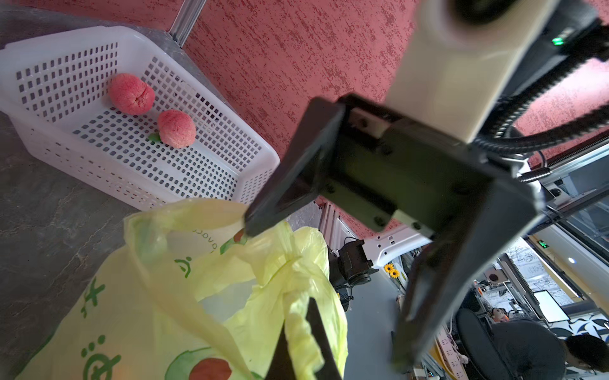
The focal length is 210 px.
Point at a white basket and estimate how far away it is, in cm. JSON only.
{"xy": [58, 70], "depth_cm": 26.4}
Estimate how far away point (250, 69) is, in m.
0.691
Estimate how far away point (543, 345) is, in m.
1.231
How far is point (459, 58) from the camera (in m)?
0.088
